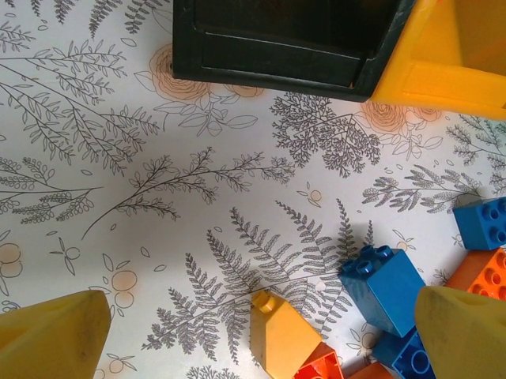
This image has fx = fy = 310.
Q: Of the blue lego at column 382, row 280 or the yellow lego at column 283, row 339, which would a left-moving sweep hit last?
Options: the blue lego | the yellow lego
A: the yellow lego
Q: If the robot turns its camera a little to the left, does the orange-yellow container at column 451, row 80 move toward the middle of the view?
Options: no | yes
A: no
